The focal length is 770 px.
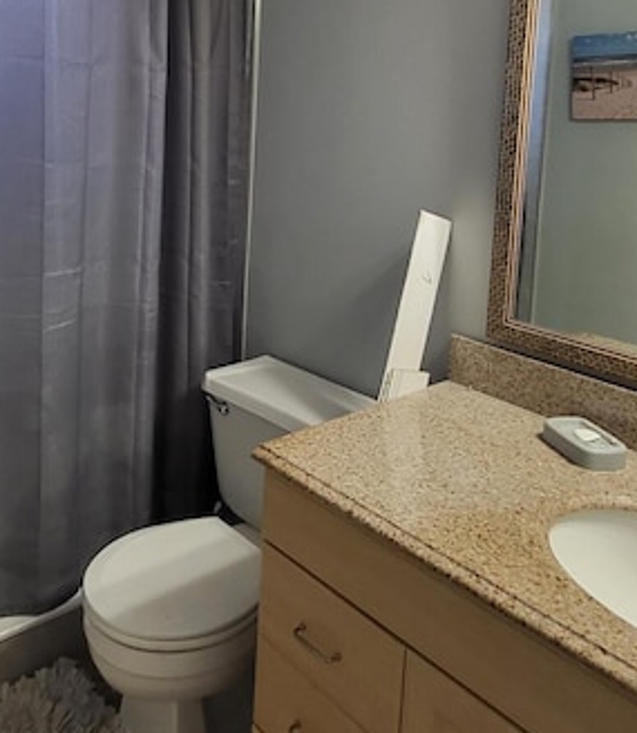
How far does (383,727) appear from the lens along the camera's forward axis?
1.16 meters

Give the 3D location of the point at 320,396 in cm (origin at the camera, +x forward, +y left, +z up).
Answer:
(185, 1, -6)

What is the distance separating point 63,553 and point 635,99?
5.23 feet

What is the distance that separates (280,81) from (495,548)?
1.33 m

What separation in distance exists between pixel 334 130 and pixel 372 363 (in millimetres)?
558

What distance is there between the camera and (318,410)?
1.78 meters

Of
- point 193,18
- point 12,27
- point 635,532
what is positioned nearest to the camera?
point 635,532

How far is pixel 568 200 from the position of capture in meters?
1.46

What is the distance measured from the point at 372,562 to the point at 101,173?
112cm

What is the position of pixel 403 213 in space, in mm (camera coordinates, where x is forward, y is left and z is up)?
(1722, -175, 342)

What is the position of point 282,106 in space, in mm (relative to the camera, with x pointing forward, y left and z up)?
(1930, 98, 667)

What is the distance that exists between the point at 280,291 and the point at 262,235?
16 cm

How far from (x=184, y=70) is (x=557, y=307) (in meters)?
1.03

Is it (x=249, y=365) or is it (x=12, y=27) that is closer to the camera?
(x=12, y=27)

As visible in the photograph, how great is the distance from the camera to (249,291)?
2.13 metres

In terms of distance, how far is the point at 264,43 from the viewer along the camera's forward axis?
1.94m

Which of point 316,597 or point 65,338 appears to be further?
point 65,338

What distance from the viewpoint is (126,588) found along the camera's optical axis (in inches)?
63.4

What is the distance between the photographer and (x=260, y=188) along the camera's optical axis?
2035mm

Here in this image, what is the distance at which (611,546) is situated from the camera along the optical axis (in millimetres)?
1220

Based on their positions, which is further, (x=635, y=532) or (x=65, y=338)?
(x=65, y=338)

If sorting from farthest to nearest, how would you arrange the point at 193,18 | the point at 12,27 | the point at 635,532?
the point at 193,18, the point at 12,27, the point at 635,532

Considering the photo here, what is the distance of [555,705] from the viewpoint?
94cm
